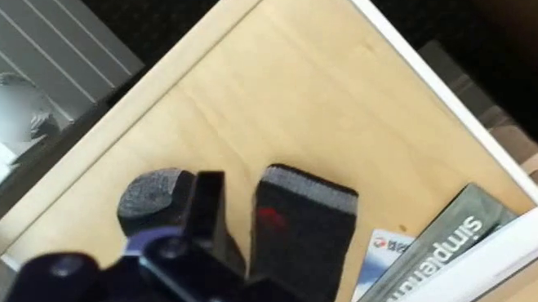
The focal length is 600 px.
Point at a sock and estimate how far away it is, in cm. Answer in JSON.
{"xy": [303, 228], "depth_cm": 41.7}
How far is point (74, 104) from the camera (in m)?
0.728
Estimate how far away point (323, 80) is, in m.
0.417
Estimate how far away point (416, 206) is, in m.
0.441
